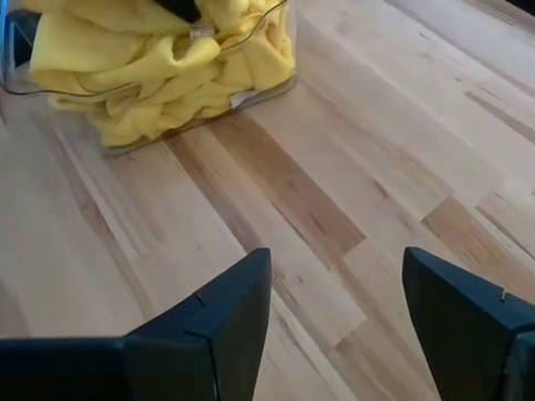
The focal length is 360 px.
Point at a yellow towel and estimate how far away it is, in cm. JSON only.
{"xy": [158, 78], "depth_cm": 30.3}
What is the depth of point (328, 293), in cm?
29.4
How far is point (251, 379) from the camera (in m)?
0.083
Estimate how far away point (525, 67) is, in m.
0.375
